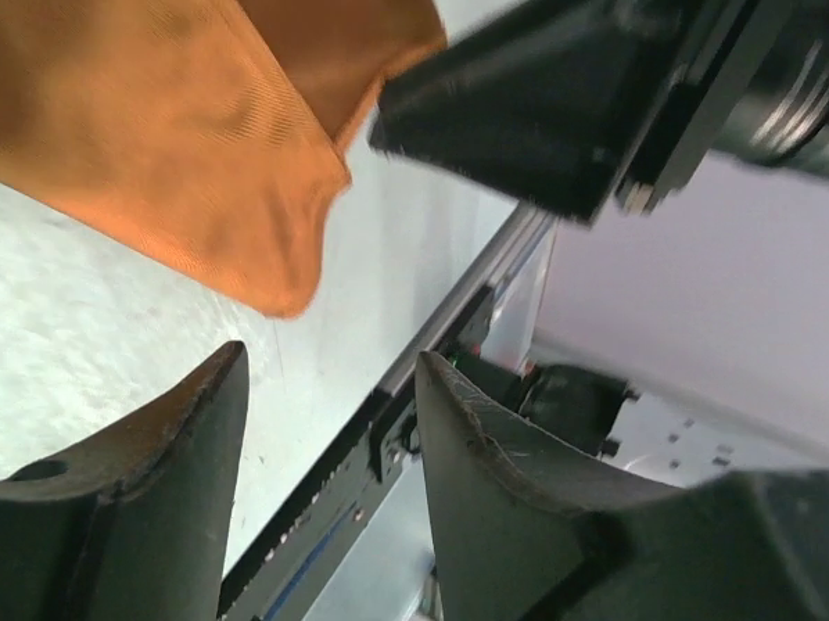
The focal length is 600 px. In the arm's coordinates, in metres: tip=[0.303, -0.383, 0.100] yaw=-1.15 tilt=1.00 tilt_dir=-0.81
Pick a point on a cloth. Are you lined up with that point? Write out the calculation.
Cloth: pixel (146, 83)
Going straight down, the gripper lands at: (110, 262)
Error right in the image ≈ 0.018 m
Error up in the image ≈ 0.053 m
Image right, in the arm's axes = (cos(yaw), sin(yaw)) = (cos(-1.15), sin(-1.15)) = (0.408, -0.913)
Image up, in the arm's axes = (-sin(yaw), cos(yaw)) = (0.913, 0.408)
Move = error right × image right + error up × image up = 0.018 × (0.408, -0.913) + 0.053 × (0.913, 0.408) = (0.056, 0.005) m
Goal = tip + move = (0.303, -0.383) + (0.056, 0.005) = (0.359, -0.378) m
Distance to move = √(0.056² + 0.005²) = 0.056 m
Lined up (within 0.02 m)? 0.056 ≥ 0.02, so no
